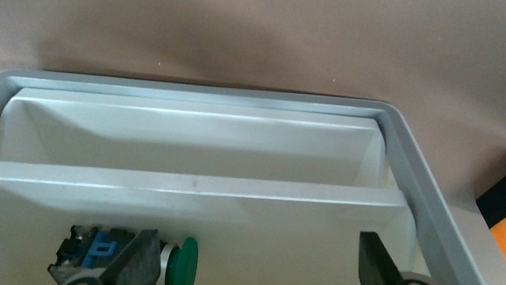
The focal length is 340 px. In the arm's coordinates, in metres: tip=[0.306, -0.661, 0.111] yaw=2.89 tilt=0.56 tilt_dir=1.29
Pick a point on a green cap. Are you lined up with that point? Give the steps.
Green cap: at (178, 262)
Where the gripper would land: (259, 250)
Offset right in the picture ≈ -0.051 m
Offset up in the picture ≈ -0.039 m
Picture right, in the arm's axes = (cos(yaw), sin(yaw)) = (cos(2.89), sin(2.89)) = (-0.969, 0.249)
Picture up, in the arm's axes = (-sin(yaw), cos(yaw)) = (-0.249, -0.969)
Move = offset right × picture right + offset up × picture up = -0.051 × (-0.969, 0.249) + (-0.039) × (-0.249, -0.969) = (0.059, 0.025) m
Goal = tip + move = (0.306, -0.661) + (0.059, 0.025) = (0.365, -0.636) m
Length of the move = √(0.059² + 0.025²) = 0.064 m
Lined up (within 0.02 m)? 0.064 ≥ 0.02, so no
